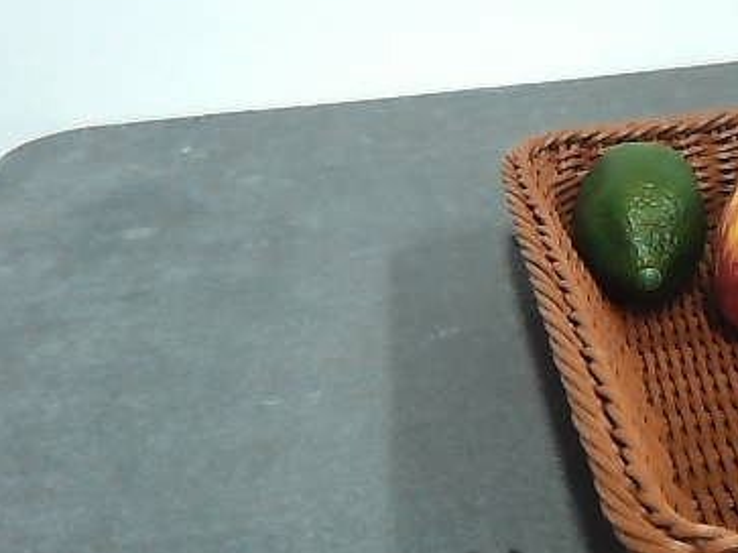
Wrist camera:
In the comparison between the surface at <385, 35> and the surface at <220, 468>, the closer to the camera is the surface at <220, 468>.
Depth-wise, of the avocado seen at <637, 216> and the surface at <718, 484>, the nearer is the surface at <718, 484>.
The actual distance between the surface at <202, 425> and the surface at <582, 362> is close to 17 centimetres.
The surface at <281, 275> and the avocado seen at <637, 216> are 19 centimetres apart.
From the lens, the surface at <145, 242> is about 54 centimetres away.
For the surface at <281, 275> versus the surface at <582, 362>, closer to the camera is the surface at <582, 362>.
The surface at <202, 425> has a depth from the camera of 37 centimetres.
